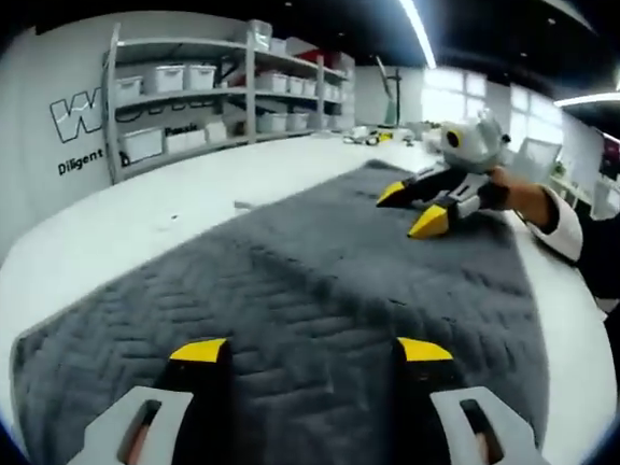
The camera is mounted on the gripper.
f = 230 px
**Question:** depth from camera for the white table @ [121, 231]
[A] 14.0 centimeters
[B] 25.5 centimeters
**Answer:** B

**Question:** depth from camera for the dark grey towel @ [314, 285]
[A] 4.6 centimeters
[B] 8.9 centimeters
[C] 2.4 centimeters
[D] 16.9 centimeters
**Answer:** D

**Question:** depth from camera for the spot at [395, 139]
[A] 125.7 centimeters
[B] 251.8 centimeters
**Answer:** A

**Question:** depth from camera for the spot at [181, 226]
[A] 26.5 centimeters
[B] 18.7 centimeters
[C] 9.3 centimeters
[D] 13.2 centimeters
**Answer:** A

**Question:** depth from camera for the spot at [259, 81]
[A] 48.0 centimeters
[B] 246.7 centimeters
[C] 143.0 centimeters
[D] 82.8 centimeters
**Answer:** B

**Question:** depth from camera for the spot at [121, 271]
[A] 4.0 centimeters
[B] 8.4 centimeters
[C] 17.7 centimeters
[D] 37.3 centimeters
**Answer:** C

